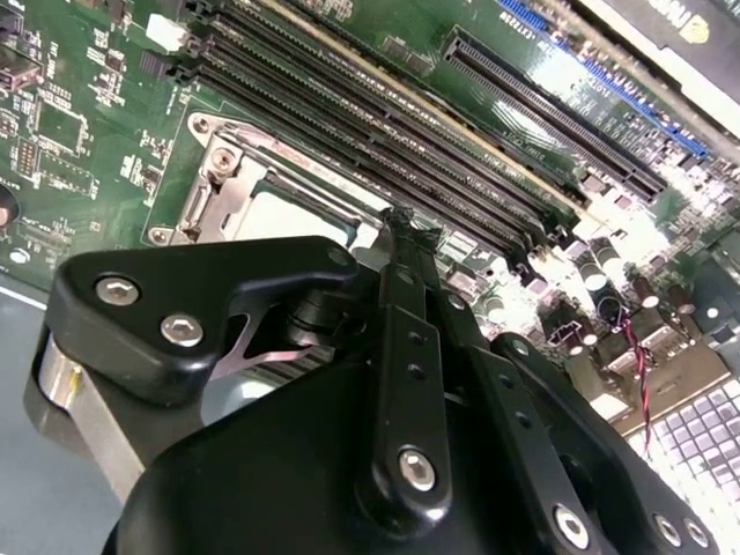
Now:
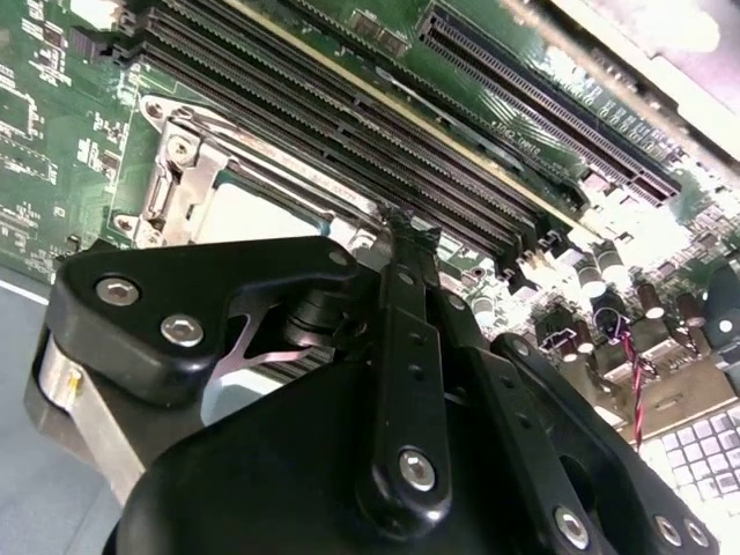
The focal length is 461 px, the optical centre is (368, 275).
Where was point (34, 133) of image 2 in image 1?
[81, 151]
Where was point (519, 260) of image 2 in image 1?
[530, 255]
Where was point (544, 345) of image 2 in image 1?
[552, 338]
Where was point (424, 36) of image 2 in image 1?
[450, 56]
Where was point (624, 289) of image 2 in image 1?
[621, 283]
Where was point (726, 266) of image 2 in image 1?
[709, 258]
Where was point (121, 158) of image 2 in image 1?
[163, 173]
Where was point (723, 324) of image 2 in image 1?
[710, 311]
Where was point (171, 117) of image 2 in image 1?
[217, 131]
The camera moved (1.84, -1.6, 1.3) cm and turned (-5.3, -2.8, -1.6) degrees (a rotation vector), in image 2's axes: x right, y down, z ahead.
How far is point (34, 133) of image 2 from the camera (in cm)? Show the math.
Match in image 1: (81, 151)
Lens distortion: small
With the camera's turn undone = (81, 151) rotated by (5.3, 2.8, 1.6) degrees = (107, 101)
Parallax in x = 107 - 34 = 73 px
Pixels from centre = 107 - 368 = -261 px
Depth = (focal length * move right - pixels from centre * move ahead) / parallax = (461 * 1.84 - (-261) * 1.3) / 73 = (848.24 - (-339.3)) / 73 = 1187.54 / 73 = 16.3 cm
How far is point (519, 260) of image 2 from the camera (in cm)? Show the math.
Match in image 1: (530, 255)
Lens distortion: small
With the camera's turn undone = (530, 255) rotated by (5.3, 2.8, 1.6) degrees = (558, 216)
Parallax in y = 216 - 260 = -44 px
Pixels from centre = 216 - 275 = -59 px
Depth = (focal length * move down - pixels from centre * move ahead) / parallax = (461 * (-1.6) - (-59) * 1.3) / (-44) = (-737.6 - (-76.7)) / (-44) = -660.9 / (-44) = 15.0 cm
